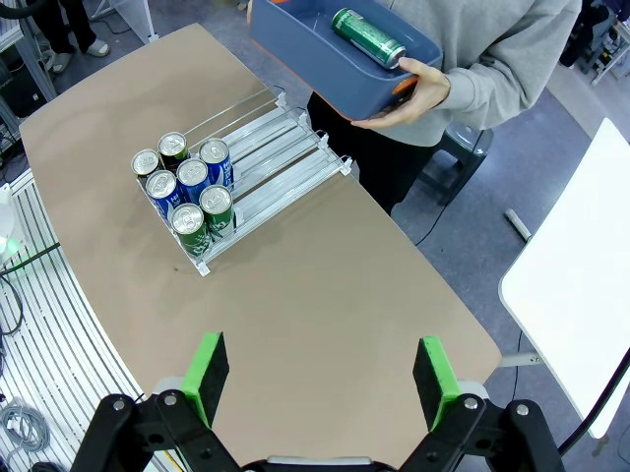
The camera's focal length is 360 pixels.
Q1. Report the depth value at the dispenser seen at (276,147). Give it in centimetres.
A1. Estimated at 74.0 centimetres.

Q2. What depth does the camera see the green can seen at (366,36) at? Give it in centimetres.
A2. Close to 52.1 centimetres.

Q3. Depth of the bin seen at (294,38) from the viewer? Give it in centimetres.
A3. The depth is 48.2 centimetres.

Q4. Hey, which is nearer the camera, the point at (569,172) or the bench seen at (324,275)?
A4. Should be the bench seen at (324,275).

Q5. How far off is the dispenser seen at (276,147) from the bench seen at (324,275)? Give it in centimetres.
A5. Close to 29.4 centimetres.

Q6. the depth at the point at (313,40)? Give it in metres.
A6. The point at (313,40) sits about 0.459 metres away.

